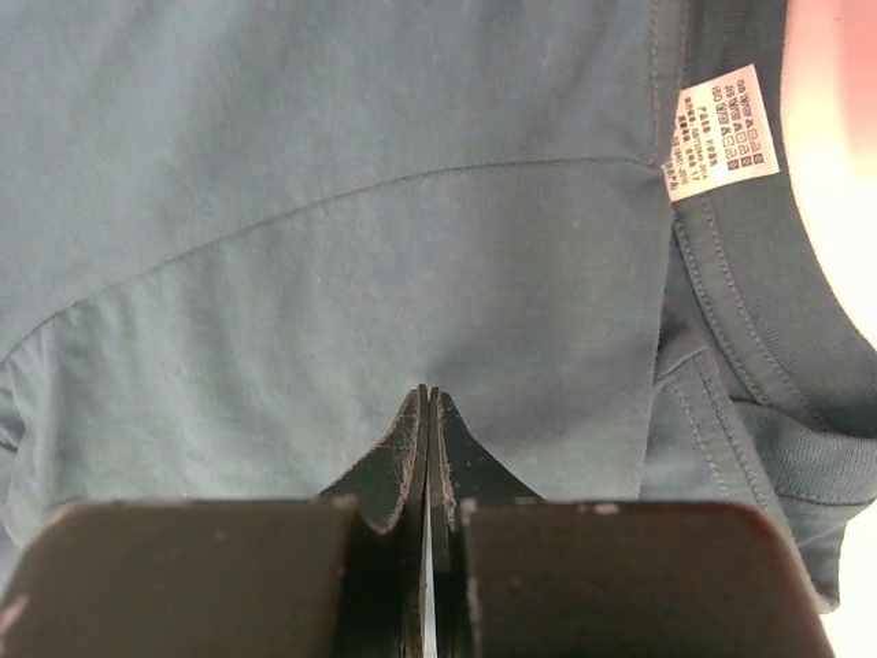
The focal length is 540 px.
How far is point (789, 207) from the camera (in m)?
0.139
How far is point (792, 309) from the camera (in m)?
0.145
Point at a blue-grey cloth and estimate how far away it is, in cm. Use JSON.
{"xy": [284, 213], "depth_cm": 15.9}
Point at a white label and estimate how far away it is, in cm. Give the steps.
Location: (722, 143)
Endpoints: (699, 85), (726, 184)
Apparent size = √((726 − 699)² + (184 − 85)²) = 103 px
Real size ≈ 2.6 cm
Distance = focal length × real size / apparent size = 540 × 2.6 / 103 = 13.6 cm
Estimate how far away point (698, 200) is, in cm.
14.1
